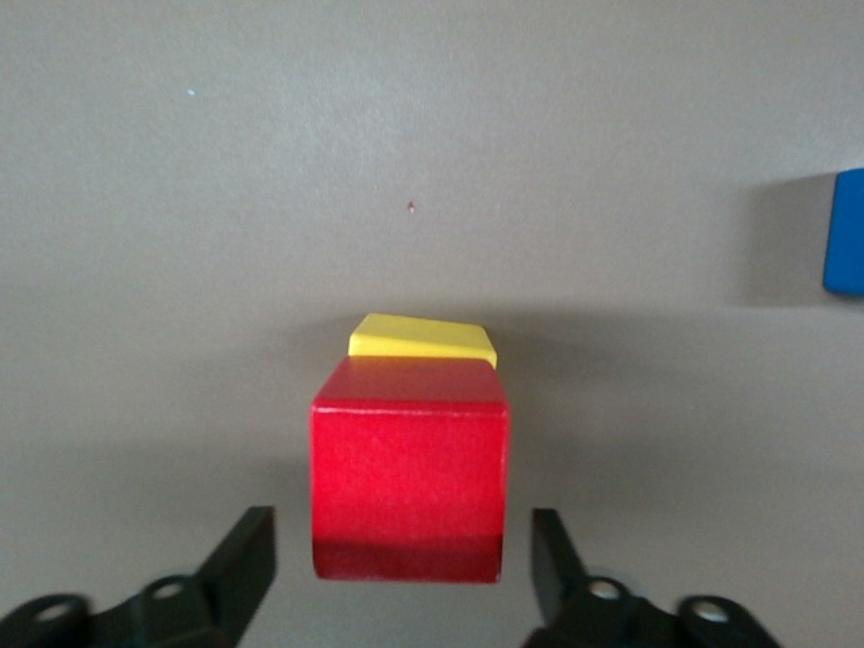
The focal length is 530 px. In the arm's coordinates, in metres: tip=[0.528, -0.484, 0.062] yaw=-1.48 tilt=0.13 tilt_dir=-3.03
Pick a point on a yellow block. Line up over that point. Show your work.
Yellow block: at (397, 336)
Where the gripper would land: (403, 527)
Gap right in the picture ≈ -0.003 m
Gap up in the picture ≈ 0.054 m
Picture right, in the arm's axes = (cos(yaw), sin(yaw)) = (cos(-1.48), sin(-1.48)) = (0.091, -0.996)
Picture up, in the arm's axes = (-sin(yaw), cos(yaw)) = (0.996, 0.091)
Move = gap right · picture right + gap up · picture up = -0.003 · (0.091, -0.996) + 0.054 · (0.996, 0.091) = (0.054, 0.008) m
Target = tip + move = (0.528, -0.484) + (0.054, 0.008) = (0.582, -0.476) m
Length of the move = √(0.054² + 0.008²) = 0.055 m
Lined up to begin with (within 0.02 m)? 0.055 ≥ 0.02, so no
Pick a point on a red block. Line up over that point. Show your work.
Red block: at (409, 431)
Where the gripper would land: (403, 527)
Gap right in the picture ≈ 0.004 m
Gap up in the picture ≈ 0.043 m
Picture right, in the arm's axes = (cos(yaw), sin(yaw)) = (cos(-1.48), sin(-1.48)) = (0.091, -0.996)
Picture up, in the arm's axes = (-sin(yaw), cos(yaw)) = (0.996, 0.091)
Move = gap right · picture right + gap up · picture up = 0.004 · (0.091, -0.996) + 0.043 · (0.996, 0.091) = (0.043, 0.000) m
Target = tip + move = (0.528, -0.484) + (0.043, 0.000) = (0.571, -0.484) m
Length of the move = √(0.043² + 0.000²) = 0.043 m
Lined up to begin with (within 0.02 m)? 0.043 ≥ 0.02, so no
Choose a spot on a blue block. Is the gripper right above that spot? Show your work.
Blue block: at (844, 257)
Where the gripper would land: (403, 527)
Gap right in the picture ≈ 0.174 m
Gap up in the picture ≈ 0.077 m
Picture right, in the arm's axes = (cos(yaw), sin(yaw)) = (cos(-1.48), sin(-1.48)) = (0.091, -0.996)
Picture up, in the arm's axes = (-sin(yaw), cos(yaw)) = (0.996, 0.091)
Move = gap right · picture right + gap up · picture up = 0.174 · (0.091, -0.996) + 0.077 · (0.996, 0.091) = (0.093, -0.166) m
Target = tip + move = (0.528, -0.484) + (0.093, -0.166) = (0.621, -0.650) m
Length of the move = √(0.093² + (-0.166)²) = 0.190 m
Lined up (within 0.02 m)? 0.190 ≥ 0.02, so no
